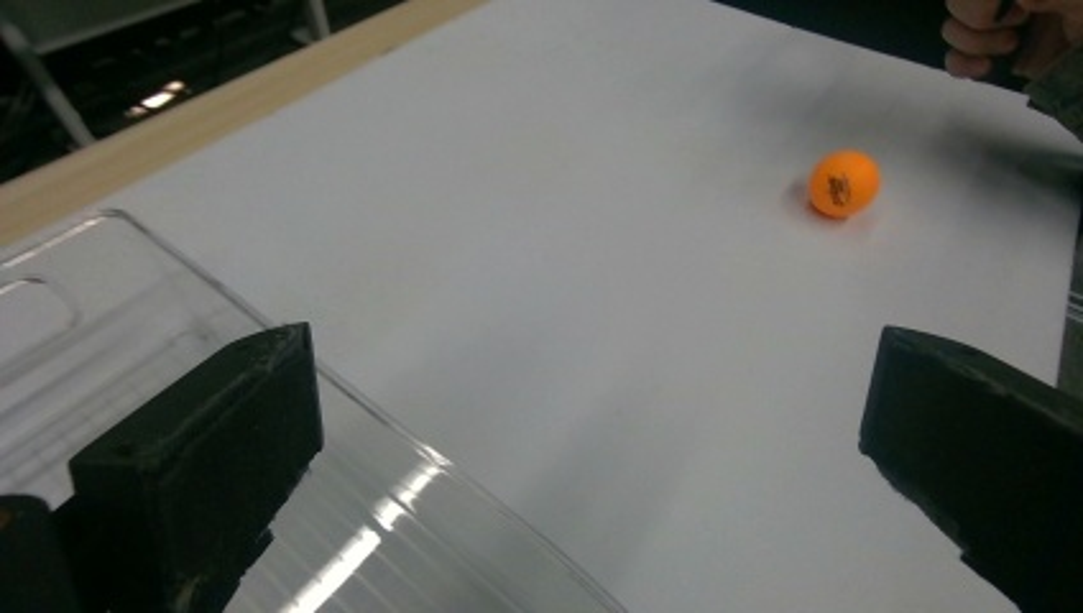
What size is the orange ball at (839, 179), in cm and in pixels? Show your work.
Actual size ≈ 3.8 cm
Endpoints: (821, 161), (866, 206)
Apparent size = √((866 - 821)² + (206 - 161)²) = 64 px
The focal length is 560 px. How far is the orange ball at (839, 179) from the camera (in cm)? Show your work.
Distance = focal length · actual size / apparent size = 560 · 3.8 / 64 = 33.2 cm
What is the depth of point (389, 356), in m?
0.282
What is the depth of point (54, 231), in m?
0.339
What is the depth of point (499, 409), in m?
0.266
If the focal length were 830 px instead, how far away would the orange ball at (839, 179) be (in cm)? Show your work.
Distance = focal length · actual size / apparent size = 830 · 3.8 / 64 = 49.3 cm
